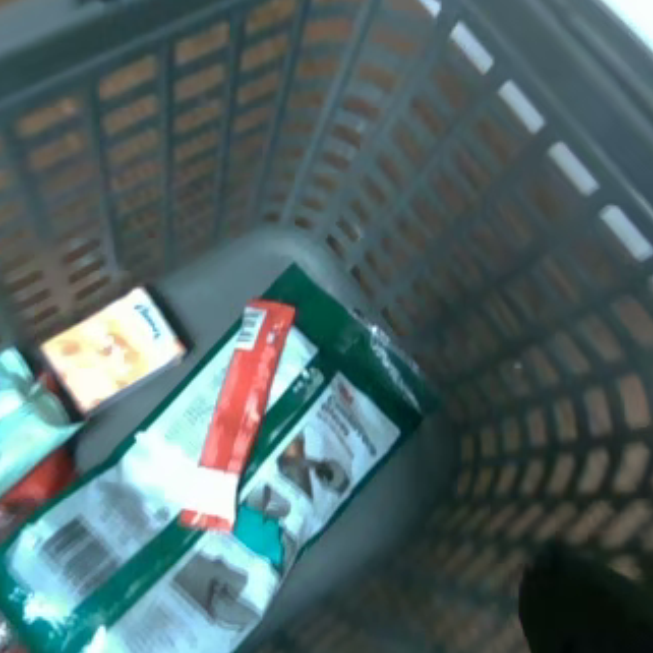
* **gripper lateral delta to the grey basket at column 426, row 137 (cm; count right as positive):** 9.8
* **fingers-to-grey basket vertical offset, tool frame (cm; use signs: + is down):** -1.9
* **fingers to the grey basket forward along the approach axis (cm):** 28.0
